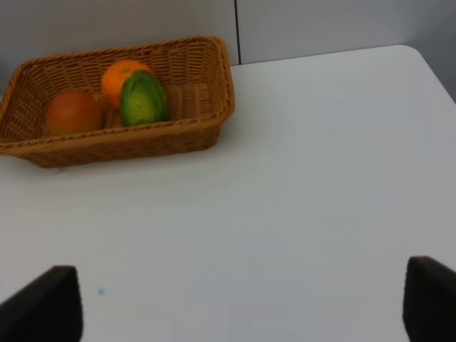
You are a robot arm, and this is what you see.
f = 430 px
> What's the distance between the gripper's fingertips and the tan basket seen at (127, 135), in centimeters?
39.8cm.
